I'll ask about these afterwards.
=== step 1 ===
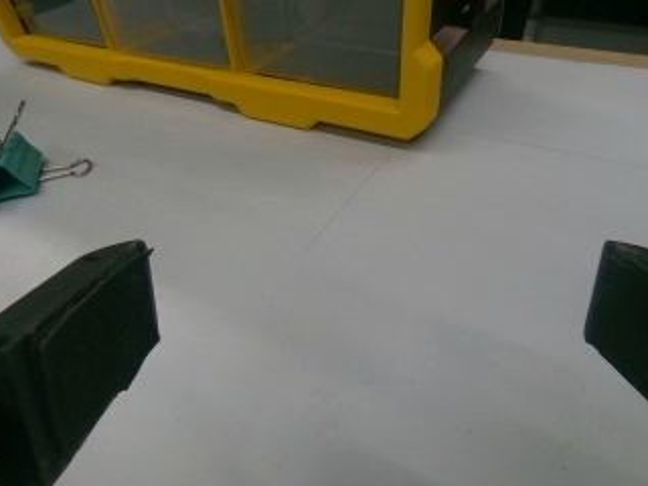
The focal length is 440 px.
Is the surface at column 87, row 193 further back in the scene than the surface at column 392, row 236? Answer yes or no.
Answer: Yes
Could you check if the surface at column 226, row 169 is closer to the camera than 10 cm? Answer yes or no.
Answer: No
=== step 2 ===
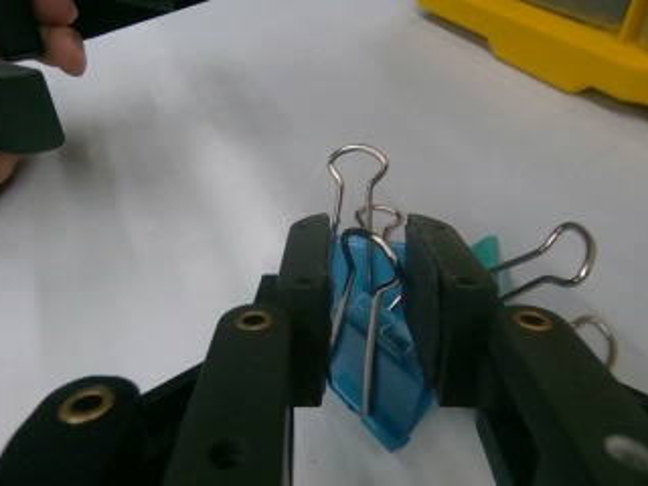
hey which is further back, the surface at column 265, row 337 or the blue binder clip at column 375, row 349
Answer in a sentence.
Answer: The blue binder clip at column 375, row 349 lies farther out.
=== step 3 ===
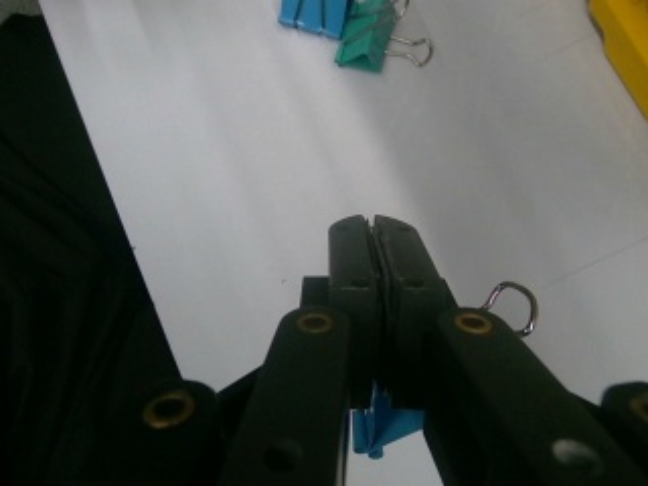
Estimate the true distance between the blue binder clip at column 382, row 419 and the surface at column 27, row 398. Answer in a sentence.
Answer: I get 31.7 cm.
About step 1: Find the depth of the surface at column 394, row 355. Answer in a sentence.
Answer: It's 15.5 cm away.
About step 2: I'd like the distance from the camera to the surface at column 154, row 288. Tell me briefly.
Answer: 16.4 cm, roughly.
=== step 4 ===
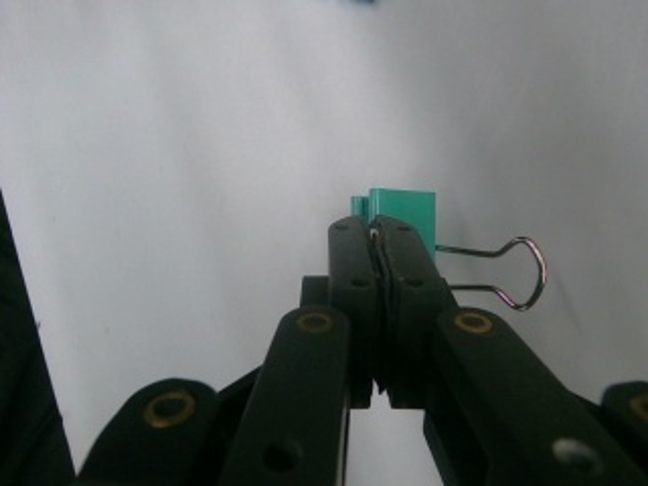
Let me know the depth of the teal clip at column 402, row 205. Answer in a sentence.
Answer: The depth is 12.6 cm.
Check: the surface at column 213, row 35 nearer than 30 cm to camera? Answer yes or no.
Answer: Yes
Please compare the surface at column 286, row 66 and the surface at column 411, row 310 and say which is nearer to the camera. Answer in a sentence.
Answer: The nearer one is the surface at column 411, row 310.
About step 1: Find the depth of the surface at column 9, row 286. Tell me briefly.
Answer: 19.2 cm from the camera.
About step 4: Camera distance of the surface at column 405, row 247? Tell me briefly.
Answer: Roughly 9.8 cm.
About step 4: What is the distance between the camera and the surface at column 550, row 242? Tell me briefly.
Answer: Depth: 14.6 cm.
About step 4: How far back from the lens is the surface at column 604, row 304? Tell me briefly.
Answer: Approximately 14.1 cm.
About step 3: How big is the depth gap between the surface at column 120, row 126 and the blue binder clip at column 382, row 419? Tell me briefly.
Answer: Roughly 19.2 cm farther from the camera.
